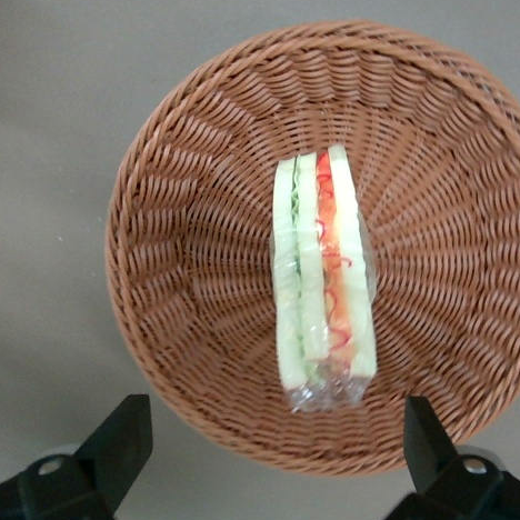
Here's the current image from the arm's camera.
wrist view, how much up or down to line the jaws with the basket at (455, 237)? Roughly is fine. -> Up 48 millimetres
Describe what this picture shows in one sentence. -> A sandwich in clear plastic wrapping lies in a round brown wicker basket on a grey surface, with two black gripper fingers at the bottom of the view.
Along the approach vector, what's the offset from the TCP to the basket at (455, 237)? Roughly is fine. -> Approximately 147 millimetres
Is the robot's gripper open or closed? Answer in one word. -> Open
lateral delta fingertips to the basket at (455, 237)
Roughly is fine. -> Right 112 millimetres
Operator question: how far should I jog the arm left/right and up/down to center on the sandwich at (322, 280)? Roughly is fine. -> Right 18 millimetres and up 34 millimetres
